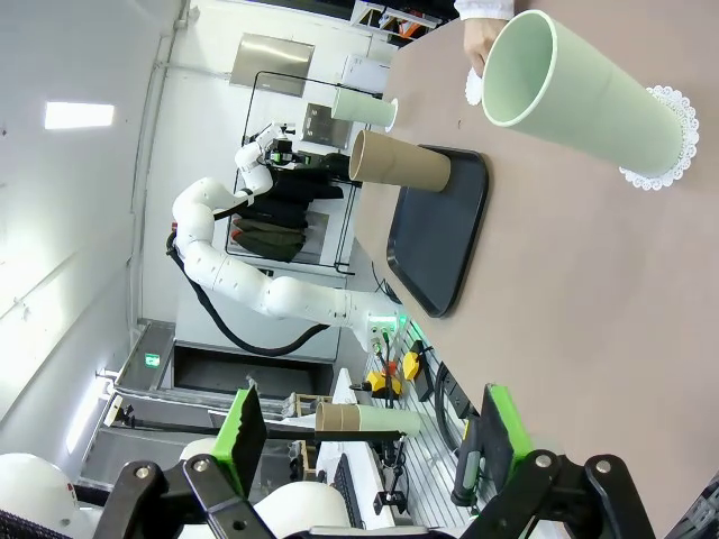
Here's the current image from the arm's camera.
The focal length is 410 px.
Please tell me how long the brown cup at (383, 160) is. Use cm.
17

To grasp the brown cup at (383, 160), what opening width is needed? Use cm.
7

Compute the norm of the vector from the brown cup at (383, 160) to the black tray at (435, 225). Use cm.
15

